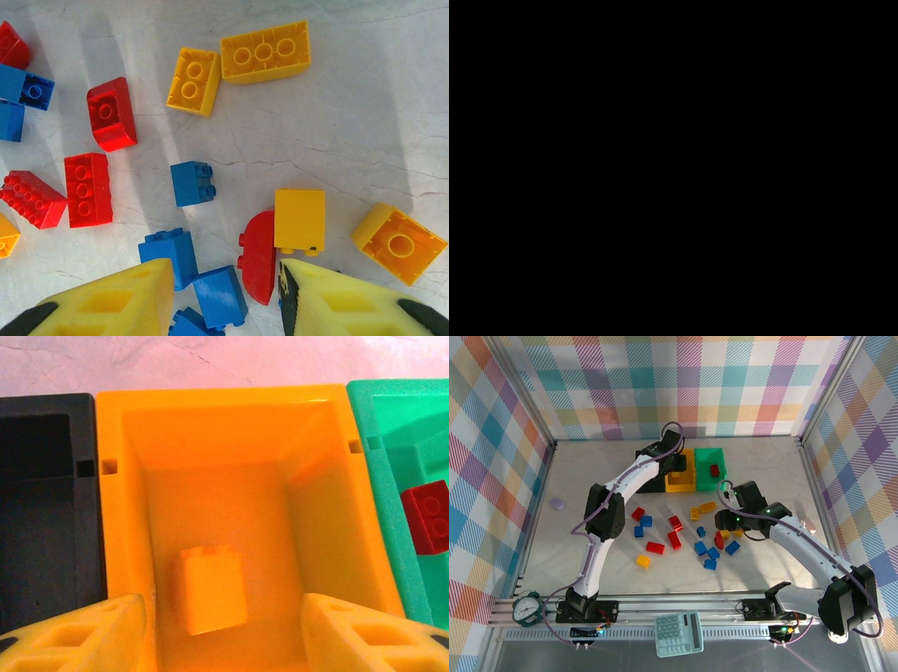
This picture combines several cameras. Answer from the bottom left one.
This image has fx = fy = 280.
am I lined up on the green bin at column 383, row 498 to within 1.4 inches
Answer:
nope
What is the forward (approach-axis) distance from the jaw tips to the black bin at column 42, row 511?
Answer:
3.5 inches
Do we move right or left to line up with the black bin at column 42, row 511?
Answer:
left
